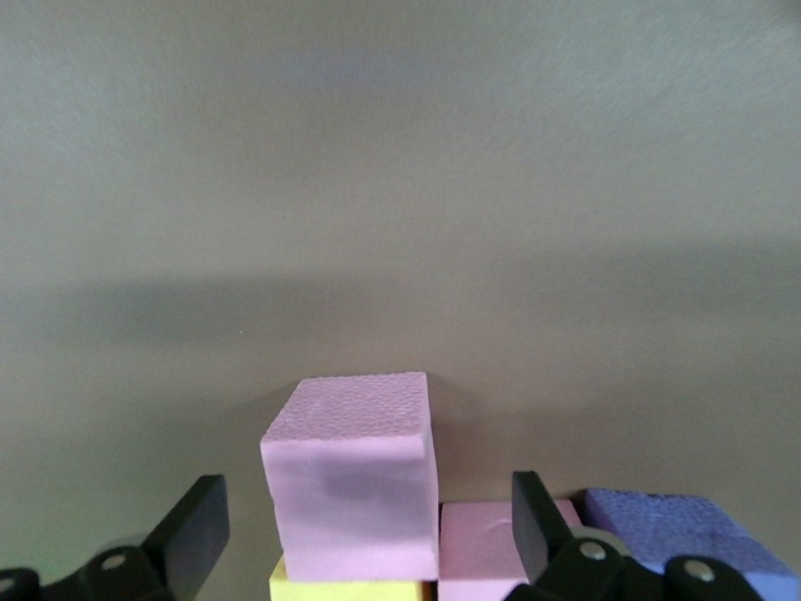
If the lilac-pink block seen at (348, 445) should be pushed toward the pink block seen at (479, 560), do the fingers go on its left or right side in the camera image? left
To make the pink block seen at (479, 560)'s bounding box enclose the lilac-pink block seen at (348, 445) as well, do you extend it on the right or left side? left
